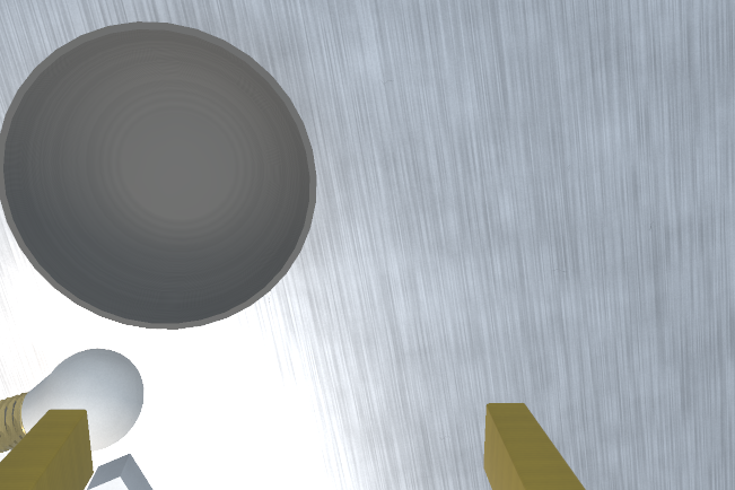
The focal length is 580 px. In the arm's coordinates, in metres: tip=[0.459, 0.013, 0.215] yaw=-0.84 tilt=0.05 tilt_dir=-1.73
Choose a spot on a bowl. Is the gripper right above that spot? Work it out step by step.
Bowl: at (156, 175)
Where the gripper would land: (298, 233)
Offset right in the picture ~ -0.071 m
Offset up in the picture ~ 0.020 m
Picture right, in the arm's axes = (cos(yaw), sin(yaw)) = (cos(-0.84), sin(-0.84)) = (0.667, -0.745)
Picture up, in the arm's axes = (-sin(yaw), cos(yaw)) = (0.745, 0.667)
Move = offset right * picture right + offset up * picture up = -0.071 * (0.667, -0.745) + 0.020 * (0.745, 0.667) = (-0.032, 0.066) m
New position = tip + move = (0.459, 0.013) + (-0.032, 0.066) = (0.427, 0.079) m
Length of the move = sqrt((-0.032)**2 + 0.066**2) = 0.073 m
Lined up (within 0.02 m)? 0.073 >= 0.02, so no
